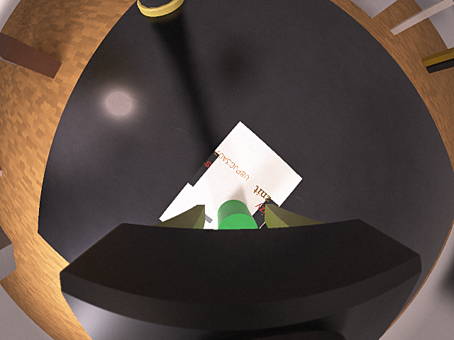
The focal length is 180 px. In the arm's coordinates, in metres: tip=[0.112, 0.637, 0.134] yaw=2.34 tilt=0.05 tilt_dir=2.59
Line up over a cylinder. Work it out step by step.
Cylinder: at (235, 216)
Where the gripper would land: (228, 191)
Offset right in the picture ≈ 0.003 m
Offset up in the picture ≈ -0.016 m
Picture right, in the arm's axes = (cos(yaw), sin(yaw)) = (cos(2.34), sin(2.34)) = (-0.696, 0.718)
Picture up, in the arm's axes = (-sin(yaw), cos(yaw)) = (-0.718, -0.696)
Move = offset right · picture right + offset up · picture up = 0.003 · (-0.696, 0.718) + (-0.016) · (-0.718, -0.696) = (0.009, 0.013) m
Goal = tip + move = (0.112, 0.637) + (0.009, 0.013) = (0.121, 0.650) m
Distance to move = √(0.009² + 0.013²) = 0.016 m
Lined up before the move (within 0.02 m)? 0.016 < 0.02, so yes
